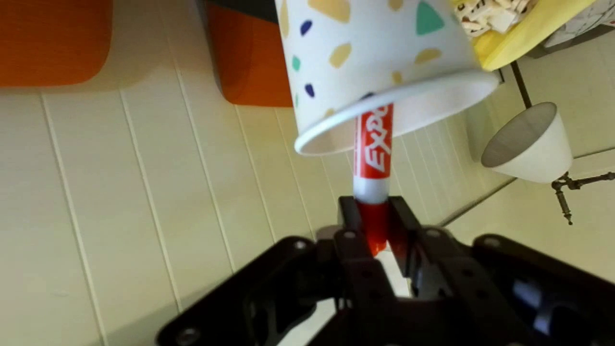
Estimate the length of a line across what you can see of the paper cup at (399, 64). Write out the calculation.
True span ≈ 7.4 cm
Edge pixels: (288, 79), (474, 54)
Span in the image = √((474 - 288)² + (79 - 54)²) = 188 px
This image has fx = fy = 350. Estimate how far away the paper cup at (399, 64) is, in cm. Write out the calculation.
Depth = focal length · true span / span in the image = 350 · 7.4 / 188 = 13.8 cm
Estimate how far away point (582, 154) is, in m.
1.654
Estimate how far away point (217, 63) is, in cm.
53.7
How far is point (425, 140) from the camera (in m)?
1.021
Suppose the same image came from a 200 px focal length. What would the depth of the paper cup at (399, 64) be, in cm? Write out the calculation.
Depth = focal length · true span / span in the image = 200 · 7.4 / 188 = 7.9 cm
